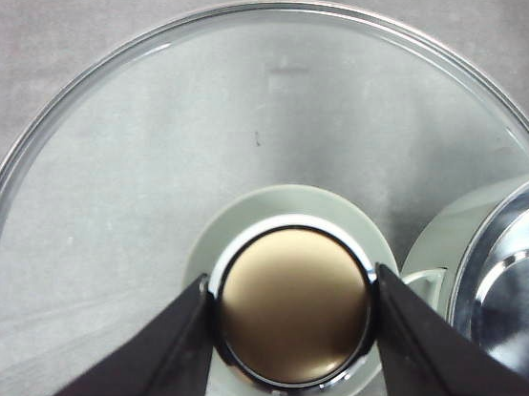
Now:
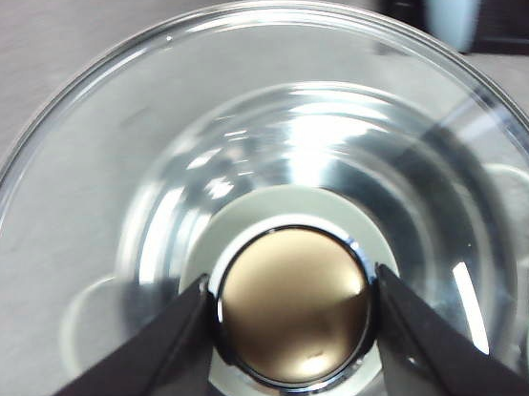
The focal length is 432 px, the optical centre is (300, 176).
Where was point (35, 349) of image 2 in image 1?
hidden
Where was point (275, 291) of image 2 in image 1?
moved
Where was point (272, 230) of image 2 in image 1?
moved
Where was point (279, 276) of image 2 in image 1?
moved
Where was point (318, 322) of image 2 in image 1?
moved
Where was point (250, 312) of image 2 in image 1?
moved
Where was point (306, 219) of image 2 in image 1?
moved
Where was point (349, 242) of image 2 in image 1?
moved
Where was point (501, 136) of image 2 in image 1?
out of view
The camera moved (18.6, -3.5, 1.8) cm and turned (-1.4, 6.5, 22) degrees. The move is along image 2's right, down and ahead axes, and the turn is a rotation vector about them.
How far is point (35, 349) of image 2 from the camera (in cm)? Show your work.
Match in image 1: hidden, so can't triangulate
Estimated depth ≈ 35.9 cm
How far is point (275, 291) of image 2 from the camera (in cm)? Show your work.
Match in image 1: it moved, so can't triangulate
Estimated depth ≈ 11.2 cm
